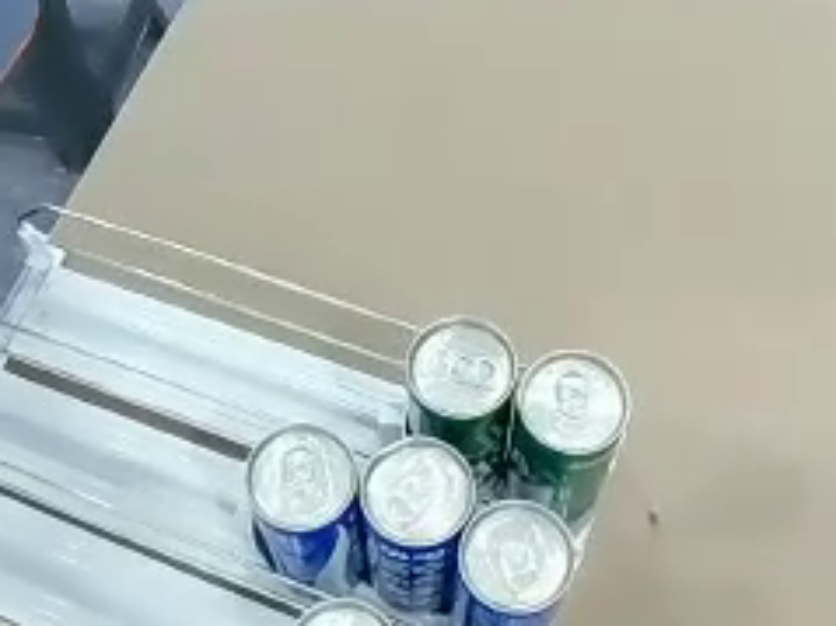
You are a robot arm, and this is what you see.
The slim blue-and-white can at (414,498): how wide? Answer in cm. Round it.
roughly 4 cm
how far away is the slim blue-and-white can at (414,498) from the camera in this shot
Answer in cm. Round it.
The depth is 55 cm.
